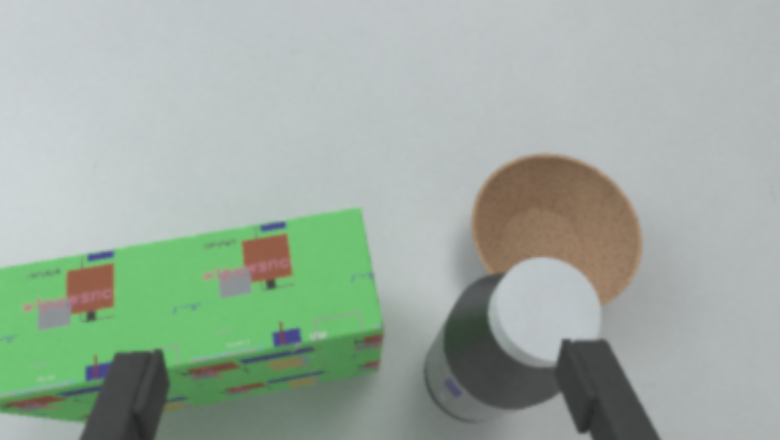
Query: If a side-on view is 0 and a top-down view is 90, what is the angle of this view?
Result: 69 degrees.
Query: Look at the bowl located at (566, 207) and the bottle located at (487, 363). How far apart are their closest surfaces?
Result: 1.2 cm.
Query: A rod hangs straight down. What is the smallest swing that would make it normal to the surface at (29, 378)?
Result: 0 degrees.
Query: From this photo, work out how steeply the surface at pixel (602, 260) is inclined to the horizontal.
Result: 52 degrees.
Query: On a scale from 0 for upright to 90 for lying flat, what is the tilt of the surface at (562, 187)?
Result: 36 degrees.
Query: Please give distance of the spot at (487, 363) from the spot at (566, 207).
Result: 16.3 cm.
